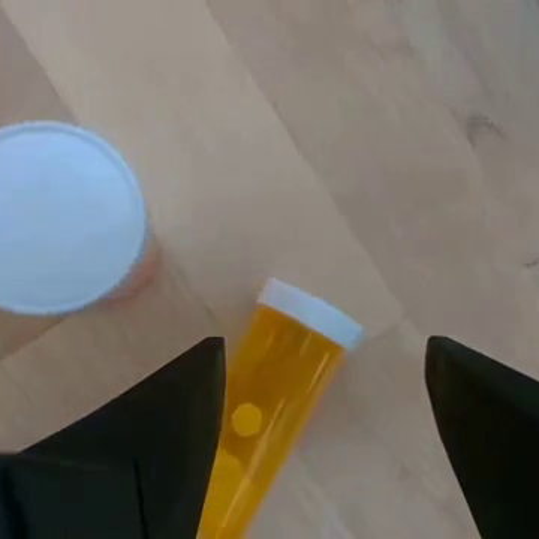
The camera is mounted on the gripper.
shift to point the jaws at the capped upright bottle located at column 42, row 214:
Left 0.041m, then up 0.041m.
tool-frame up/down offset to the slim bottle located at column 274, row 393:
Down 0.012m.
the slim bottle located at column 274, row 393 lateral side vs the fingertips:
Left.
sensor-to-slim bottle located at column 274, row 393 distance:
0.116m.
